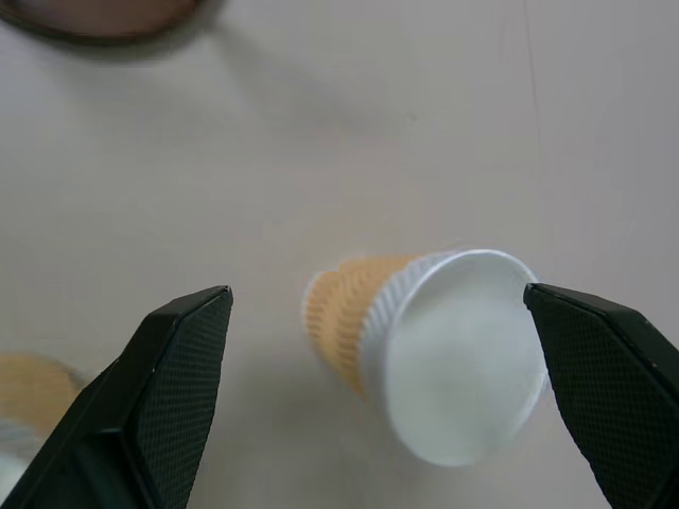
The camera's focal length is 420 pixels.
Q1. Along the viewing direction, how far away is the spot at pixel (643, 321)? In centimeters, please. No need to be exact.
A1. 7 cm

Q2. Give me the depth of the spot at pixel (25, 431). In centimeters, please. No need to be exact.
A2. 11 cm

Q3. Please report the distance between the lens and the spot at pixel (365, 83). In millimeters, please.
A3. 202 mm

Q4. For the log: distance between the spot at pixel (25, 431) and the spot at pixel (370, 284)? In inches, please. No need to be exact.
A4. 4 in

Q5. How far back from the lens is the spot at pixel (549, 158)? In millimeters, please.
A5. 274 mm

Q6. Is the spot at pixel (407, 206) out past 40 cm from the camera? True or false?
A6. false

